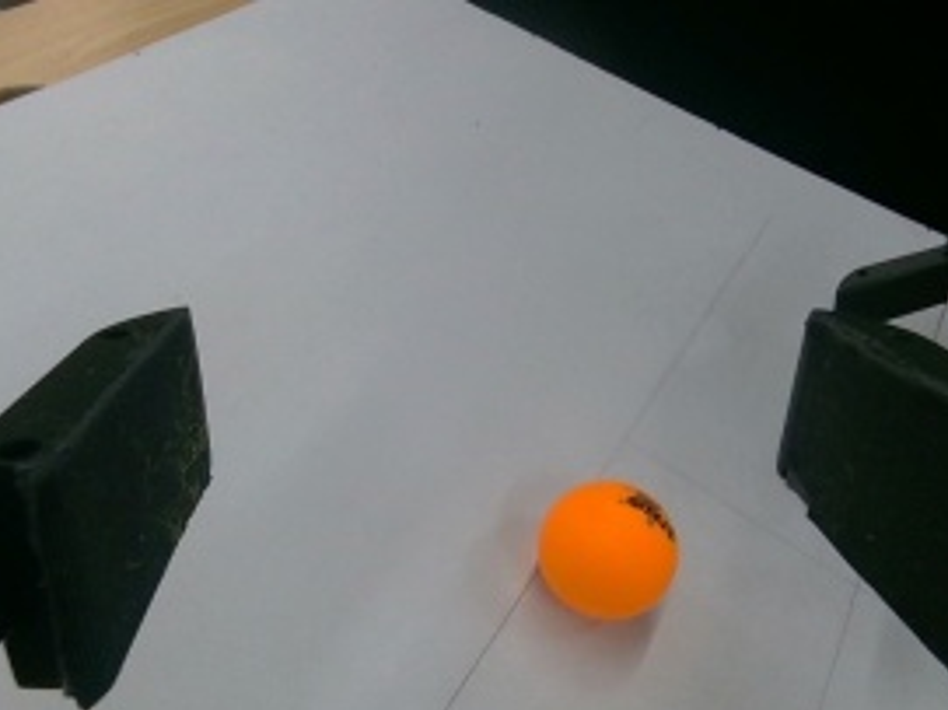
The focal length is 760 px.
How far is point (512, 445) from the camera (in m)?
0.267
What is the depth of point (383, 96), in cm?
39.4
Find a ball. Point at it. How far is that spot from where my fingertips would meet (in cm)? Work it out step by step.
Where the fingertips would meet: at (480, 386), depth ≈ 10.8 cm
Ball: at (606, 547), depth ≈ 20.6 cm
Ahead = object depth − fingertip depth = 20.6 − 10.8 = 9.8 cm
Right of the fingertips ≈ 3.9 cm
Down from the fingertips ≈ 3.9 cm
Total distance = √(ahead² + right² + down²) = √(9.8² + 3.9² + 3.9²) = 11.2 cm
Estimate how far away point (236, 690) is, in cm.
19.9
